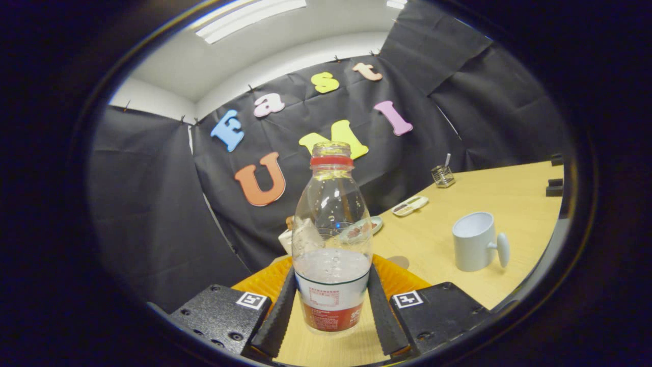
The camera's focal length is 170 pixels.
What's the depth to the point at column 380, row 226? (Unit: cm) Around 61.1 centimeters
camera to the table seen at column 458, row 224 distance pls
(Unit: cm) Around 21.9 centimeters
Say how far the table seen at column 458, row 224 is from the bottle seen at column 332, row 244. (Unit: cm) Around 25.2 centimeters
